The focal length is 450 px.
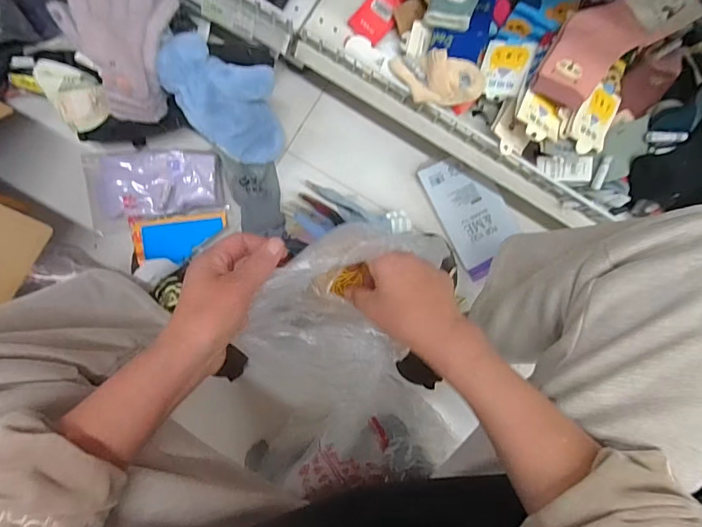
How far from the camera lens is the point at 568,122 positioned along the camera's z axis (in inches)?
23.38

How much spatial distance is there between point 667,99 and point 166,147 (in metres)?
0.74

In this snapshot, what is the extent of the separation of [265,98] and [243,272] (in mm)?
388

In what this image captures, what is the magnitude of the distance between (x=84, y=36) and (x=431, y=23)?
0.45 m

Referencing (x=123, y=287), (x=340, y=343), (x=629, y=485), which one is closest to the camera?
(x=629, y=485)

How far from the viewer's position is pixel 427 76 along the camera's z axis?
2.065 feet

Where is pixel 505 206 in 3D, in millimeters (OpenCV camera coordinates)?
(268, -100, 782)

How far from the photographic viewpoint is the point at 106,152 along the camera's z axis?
0.70 m

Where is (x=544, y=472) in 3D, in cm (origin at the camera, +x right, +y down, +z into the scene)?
(13.4, 14.5, 31.5)

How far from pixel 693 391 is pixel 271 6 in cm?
67.4

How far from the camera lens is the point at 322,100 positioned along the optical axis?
0.79 meters

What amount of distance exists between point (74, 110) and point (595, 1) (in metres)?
0.72

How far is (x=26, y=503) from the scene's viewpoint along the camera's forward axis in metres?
0.24

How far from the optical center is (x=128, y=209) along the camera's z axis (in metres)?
0.69

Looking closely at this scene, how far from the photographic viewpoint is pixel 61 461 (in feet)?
0.81

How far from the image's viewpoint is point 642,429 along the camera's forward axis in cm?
35.3

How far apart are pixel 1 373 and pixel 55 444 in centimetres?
9.9

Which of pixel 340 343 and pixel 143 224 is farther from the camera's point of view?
pixel 143 224

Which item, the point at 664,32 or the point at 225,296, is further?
the point at 664,32

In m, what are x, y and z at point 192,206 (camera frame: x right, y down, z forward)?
(-0.254, -0.091, 0.706)

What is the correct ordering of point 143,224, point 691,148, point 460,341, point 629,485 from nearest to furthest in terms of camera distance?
1. point 629,485
2. point 460,341
3. point 691,148
4. point 143,224

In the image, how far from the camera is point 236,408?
728 millimetres

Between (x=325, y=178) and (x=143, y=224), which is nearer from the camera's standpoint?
(x=143, y=224)
